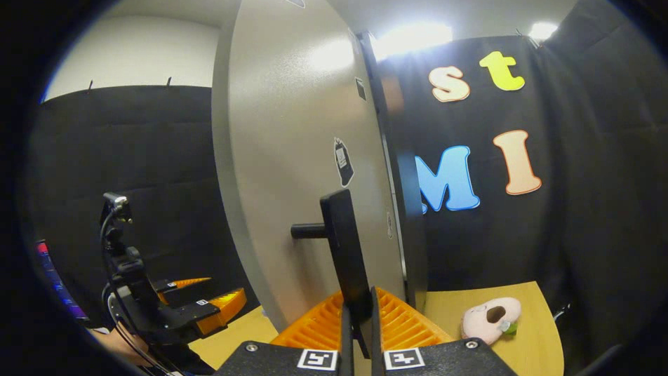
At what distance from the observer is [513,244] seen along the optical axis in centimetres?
66.6

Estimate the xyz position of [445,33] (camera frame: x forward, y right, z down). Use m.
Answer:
(0.856, 0.592, -1.004)

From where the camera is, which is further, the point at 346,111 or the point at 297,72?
the point at 346,111

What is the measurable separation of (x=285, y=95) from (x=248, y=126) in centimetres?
4.9

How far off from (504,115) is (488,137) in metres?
0.149

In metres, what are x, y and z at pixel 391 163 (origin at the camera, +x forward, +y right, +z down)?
(0.400, 0.106, -0.051)

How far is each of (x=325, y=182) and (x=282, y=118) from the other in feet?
0.224

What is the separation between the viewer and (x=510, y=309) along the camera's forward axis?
1.257 feet

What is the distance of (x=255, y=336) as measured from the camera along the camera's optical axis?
57.6 cm

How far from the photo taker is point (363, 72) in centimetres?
36.5

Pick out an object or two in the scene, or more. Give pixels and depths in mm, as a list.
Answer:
- soft plush toy [490, 318]: 388 mm
- door handle [344, 250]: 109 mm

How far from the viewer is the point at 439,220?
0.831m

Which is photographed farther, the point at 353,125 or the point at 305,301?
the point at 353,125

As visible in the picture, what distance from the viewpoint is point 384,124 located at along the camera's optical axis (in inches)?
15.27

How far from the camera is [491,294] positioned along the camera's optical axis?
1.881ft

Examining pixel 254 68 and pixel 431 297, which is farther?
pixel 431 297

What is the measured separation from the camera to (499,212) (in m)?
0.709

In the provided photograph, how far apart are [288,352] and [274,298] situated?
0.052 meters
